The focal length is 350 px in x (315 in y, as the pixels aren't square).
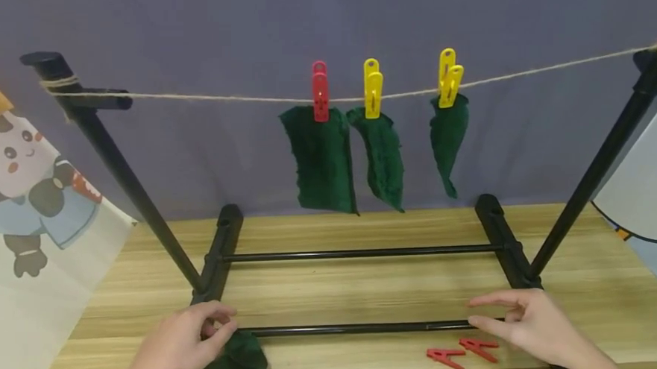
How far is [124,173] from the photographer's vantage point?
0.390 metres

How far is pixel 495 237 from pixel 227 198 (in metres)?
0.545

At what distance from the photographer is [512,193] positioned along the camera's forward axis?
2.417 ft

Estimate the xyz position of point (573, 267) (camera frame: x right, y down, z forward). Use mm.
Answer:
(450, 169, 612)

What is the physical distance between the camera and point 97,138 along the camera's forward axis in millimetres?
359

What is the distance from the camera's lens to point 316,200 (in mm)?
407

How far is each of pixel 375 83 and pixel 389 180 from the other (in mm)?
127

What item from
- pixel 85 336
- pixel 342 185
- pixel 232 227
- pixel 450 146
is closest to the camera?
pixel 450 146

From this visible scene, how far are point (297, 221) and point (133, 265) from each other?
0.329 m

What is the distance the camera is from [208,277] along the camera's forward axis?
0.598 metres

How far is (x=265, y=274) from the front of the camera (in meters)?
0.655

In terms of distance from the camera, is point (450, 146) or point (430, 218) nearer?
point (450, 146)

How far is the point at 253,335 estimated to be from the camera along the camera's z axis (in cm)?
51.0

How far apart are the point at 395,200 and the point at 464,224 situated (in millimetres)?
384

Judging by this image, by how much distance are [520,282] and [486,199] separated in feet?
0.684

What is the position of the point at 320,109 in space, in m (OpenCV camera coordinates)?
(-0.007, -0.075, 0.317)

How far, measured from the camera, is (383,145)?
0.358 meters

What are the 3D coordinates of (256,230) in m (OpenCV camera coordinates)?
(-0.148, 0.106, 0.724)

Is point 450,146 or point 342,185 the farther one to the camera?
point 342,185

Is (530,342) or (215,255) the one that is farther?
(215,255)

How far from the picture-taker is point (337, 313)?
57.5cm

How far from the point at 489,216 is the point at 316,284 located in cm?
37.1

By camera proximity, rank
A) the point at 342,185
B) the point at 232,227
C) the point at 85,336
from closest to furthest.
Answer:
the point at 342,185
the point at 85,336
the point at 232,227
